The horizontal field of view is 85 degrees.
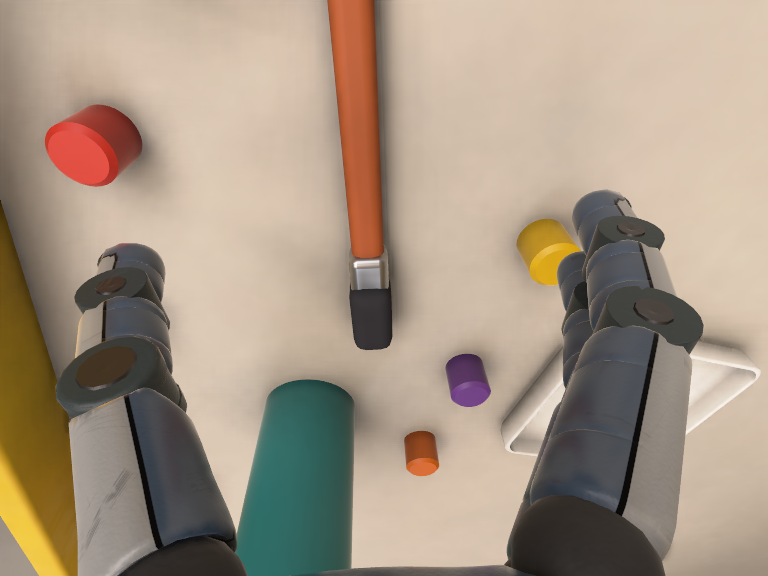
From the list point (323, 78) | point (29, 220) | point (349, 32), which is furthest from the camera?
point (29, 220)

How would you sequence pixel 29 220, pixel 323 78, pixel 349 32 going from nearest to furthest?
pixel 349 32 < pixel 323 78 < pixel 29 220

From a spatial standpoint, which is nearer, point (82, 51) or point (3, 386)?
point (82, 51)

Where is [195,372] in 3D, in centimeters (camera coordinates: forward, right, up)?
(23.9, -10.8, -4.8)

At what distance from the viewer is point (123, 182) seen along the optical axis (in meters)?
0.166

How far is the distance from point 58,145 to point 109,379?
105mm

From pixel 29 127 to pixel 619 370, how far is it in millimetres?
200

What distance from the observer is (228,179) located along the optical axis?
0.166 meters

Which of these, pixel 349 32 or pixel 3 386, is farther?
pixel 3 386

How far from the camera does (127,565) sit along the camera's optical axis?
0.051 m

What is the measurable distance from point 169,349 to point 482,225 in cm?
13.6

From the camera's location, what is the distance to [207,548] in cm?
5.5

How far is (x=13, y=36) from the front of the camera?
0.438ft

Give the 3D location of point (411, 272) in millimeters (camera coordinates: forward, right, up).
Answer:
(199, 13, 7)

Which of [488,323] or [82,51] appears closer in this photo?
[82,51]

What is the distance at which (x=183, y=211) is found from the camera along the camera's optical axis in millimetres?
175

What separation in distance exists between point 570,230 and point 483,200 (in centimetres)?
4.5

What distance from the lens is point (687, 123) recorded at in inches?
6.26

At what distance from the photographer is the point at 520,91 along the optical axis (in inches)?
5.89

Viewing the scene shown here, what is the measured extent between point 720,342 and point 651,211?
0.114 metres

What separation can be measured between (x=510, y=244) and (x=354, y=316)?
0.079 m

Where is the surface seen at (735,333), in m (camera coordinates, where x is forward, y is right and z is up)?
(0.234, 0.198, -0.026)

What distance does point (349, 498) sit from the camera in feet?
0.695
